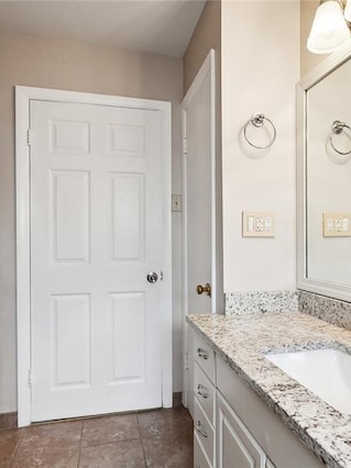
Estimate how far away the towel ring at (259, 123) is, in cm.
153.6
